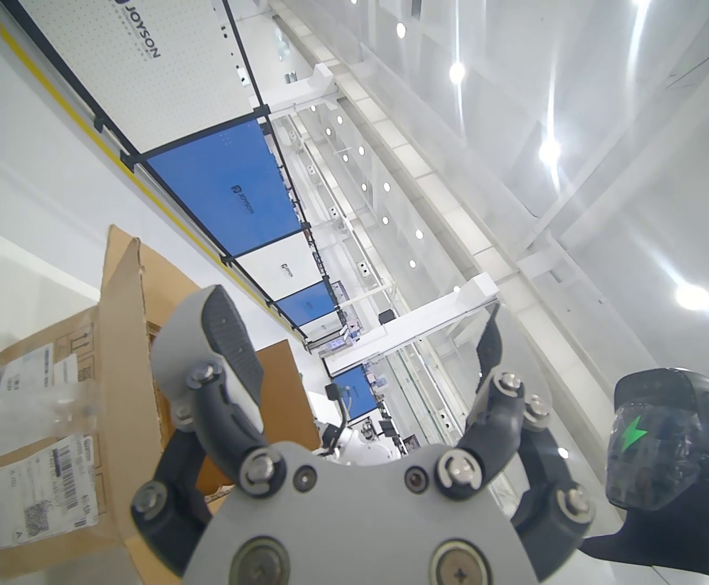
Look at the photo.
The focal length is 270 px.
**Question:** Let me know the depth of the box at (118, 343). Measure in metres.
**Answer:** 0.232 m.

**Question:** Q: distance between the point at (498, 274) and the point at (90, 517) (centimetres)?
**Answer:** 560.8 cm.

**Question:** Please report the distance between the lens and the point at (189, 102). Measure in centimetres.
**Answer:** 179.9 cm.

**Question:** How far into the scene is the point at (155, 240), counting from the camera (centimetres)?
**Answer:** 189.6 cm.

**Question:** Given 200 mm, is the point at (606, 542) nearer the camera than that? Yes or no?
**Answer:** No.

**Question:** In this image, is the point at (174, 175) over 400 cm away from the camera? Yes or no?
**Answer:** No.

